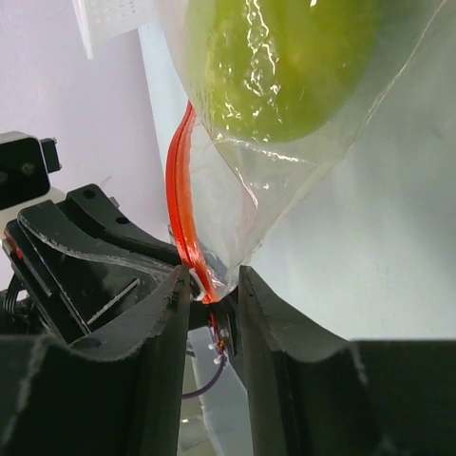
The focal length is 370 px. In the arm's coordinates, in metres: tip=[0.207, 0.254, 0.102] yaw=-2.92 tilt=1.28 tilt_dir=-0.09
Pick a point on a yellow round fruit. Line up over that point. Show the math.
Yellow round fruit: at (275, 66)
Where the gripper would land: (232, 265)
Offset right in the image ~ -0.008 m (measured parallel to the ground, though from here the point appears right of the landing spot)
Offset up in the image ~ 0.075 m
Image right, in the arm's axes = (cos(yaw), sin(yaw)) = (cos(-2.92), sin(-2.92)) = (-0.976, -0.220)
Image up, in the arm's axes = (-sin(yaw), cos(yaw)) = (0.220, -0.976)
Move = offset right * image right + offset up * image up = -0.008 * (-0.976, -0.220) + 0.075 * (0.220, -0.976) = (0.024, -0.071) m
Target = tip + move = (0.207, 0.254) + (0.024, -0.071) = (0.231, 0.183) m
Length of the move = sqrt(0.024**2 + (-0.071)**2) = 0.075 m
Lined up to begin with (within 0.02 m)? 0.075 >= 0.02, so no
